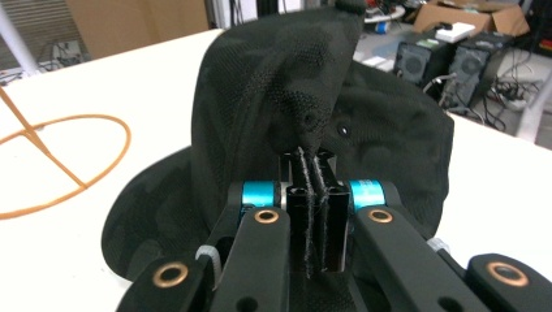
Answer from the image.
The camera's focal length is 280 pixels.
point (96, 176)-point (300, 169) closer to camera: Point (300, 169)
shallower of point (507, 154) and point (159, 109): Point (507, 154)
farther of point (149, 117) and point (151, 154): Point (149, 117)
